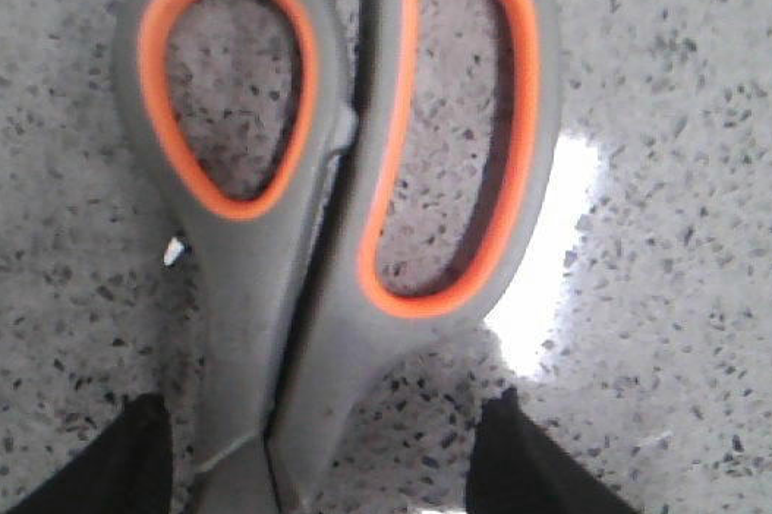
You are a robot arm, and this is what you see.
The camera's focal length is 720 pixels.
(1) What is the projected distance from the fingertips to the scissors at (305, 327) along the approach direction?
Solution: 0.016 metres.
